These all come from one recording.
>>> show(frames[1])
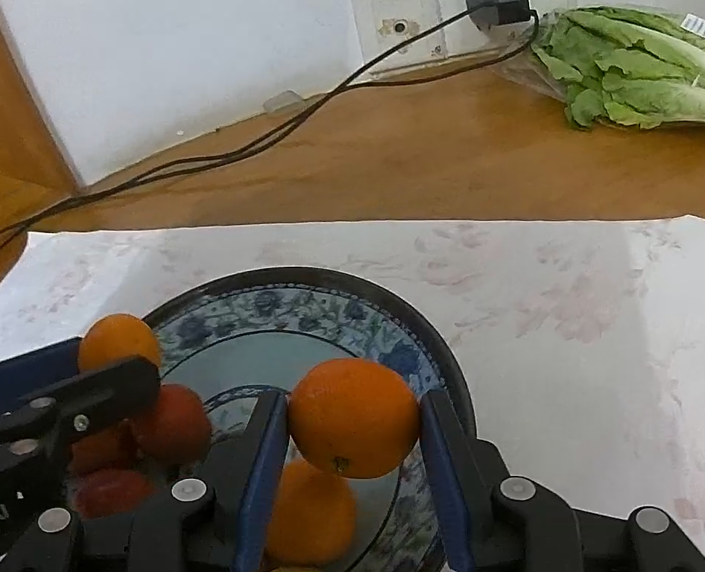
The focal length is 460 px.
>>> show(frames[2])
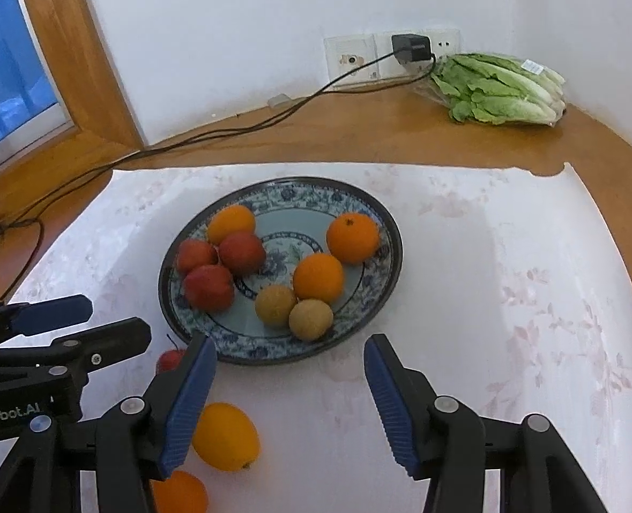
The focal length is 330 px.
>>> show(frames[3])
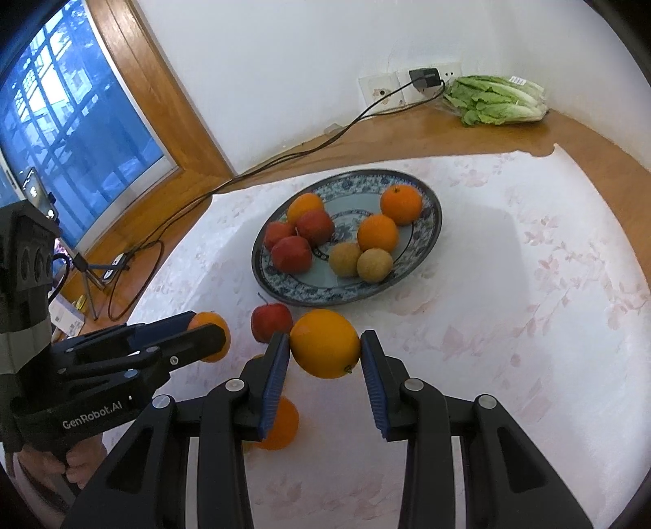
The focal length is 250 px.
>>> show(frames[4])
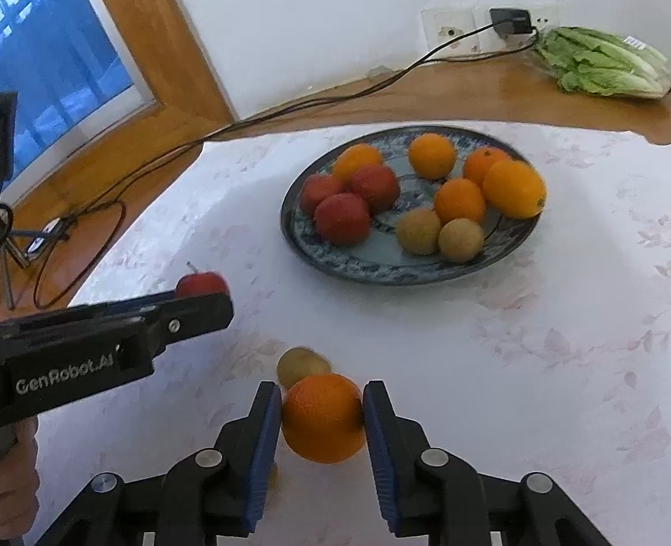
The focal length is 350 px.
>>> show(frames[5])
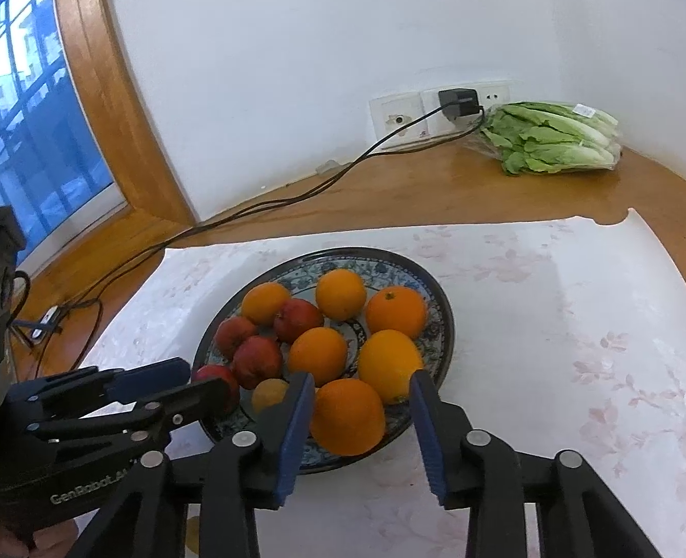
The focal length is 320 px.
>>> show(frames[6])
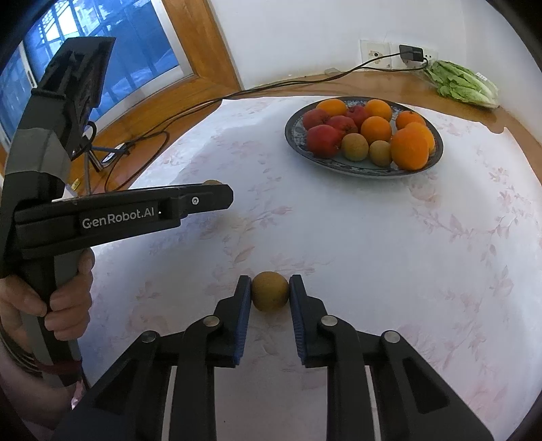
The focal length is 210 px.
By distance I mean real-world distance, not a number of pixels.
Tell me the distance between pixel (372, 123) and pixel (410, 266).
0.135 meters
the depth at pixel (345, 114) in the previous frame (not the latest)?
0.458 meters
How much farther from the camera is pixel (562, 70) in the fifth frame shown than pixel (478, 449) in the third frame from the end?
0.296 meters
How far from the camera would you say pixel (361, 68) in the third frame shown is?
0.392 meters
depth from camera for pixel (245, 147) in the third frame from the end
0.412 meters
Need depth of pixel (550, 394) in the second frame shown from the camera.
0.142 meters
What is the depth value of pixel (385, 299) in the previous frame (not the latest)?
0.177 meters
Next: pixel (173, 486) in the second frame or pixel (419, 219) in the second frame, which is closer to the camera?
Pixel (173, 486) in the second frame
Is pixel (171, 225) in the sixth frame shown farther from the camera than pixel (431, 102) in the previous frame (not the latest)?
No
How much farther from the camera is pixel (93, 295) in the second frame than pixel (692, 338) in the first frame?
0.094 meters
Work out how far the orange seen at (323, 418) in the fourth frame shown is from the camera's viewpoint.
0.112 meters
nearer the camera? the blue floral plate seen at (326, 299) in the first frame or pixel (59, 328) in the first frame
The blue floral plate seen at (326, 299) in the first frame
